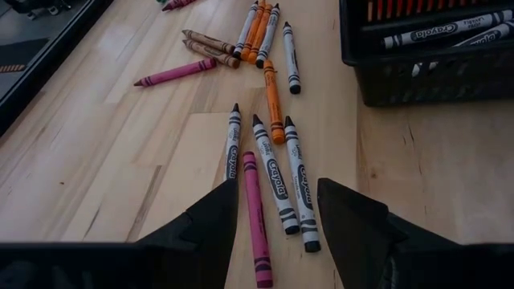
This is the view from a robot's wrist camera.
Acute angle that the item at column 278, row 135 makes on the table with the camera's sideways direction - 86°
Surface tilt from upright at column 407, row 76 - 11°
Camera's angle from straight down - 38°
